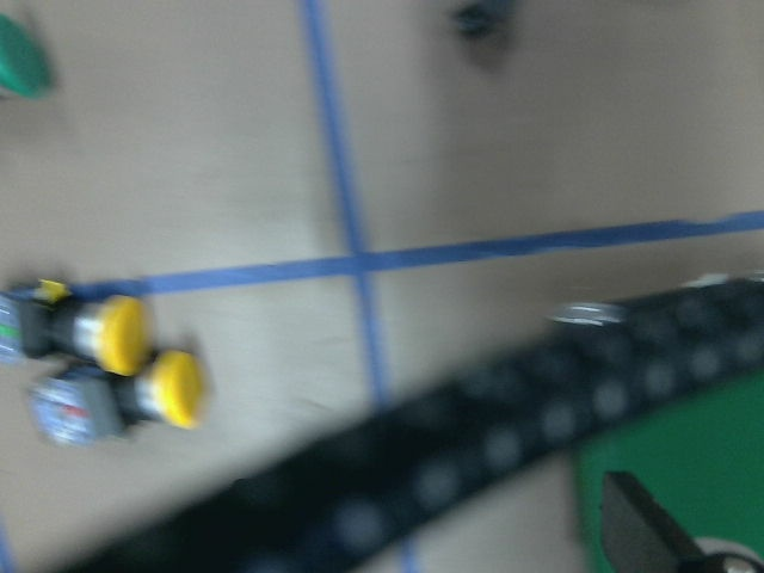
Depth-wise, along the approach, the green button at x=25, y=74 lies in front of the fingers by 109 millimetres.
In the tool frame, the up-or-down offset from the tool line to the green button at x=25, y=74 is 145 millimetres up.
Relative to the gripper, the green button at x=25, y=74 is on the left.
